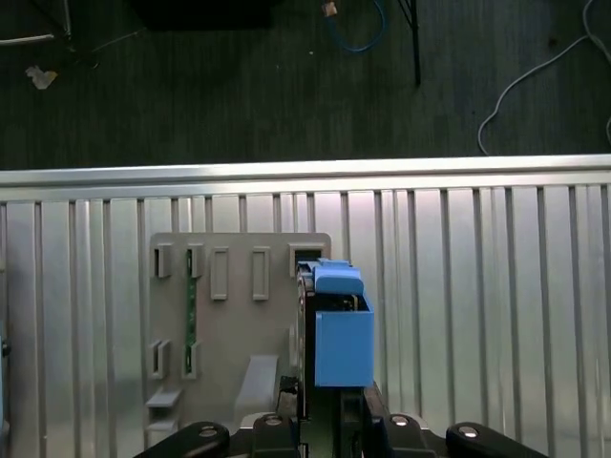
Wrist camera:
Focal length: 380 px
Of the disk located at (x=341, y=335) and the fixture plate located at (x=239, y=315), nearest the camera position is the disk.
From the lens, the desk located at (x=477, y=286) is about 449 mm away.
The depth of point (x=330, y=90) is 1283 mm.
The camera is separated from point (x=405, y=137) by 1293 mm.
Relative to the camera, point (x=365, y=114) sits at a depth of 1287 mm.
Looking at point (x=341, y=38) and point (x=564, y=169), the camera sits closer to point (x=564, y=169).
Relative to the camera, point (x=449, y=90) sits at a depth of 1310 mm.
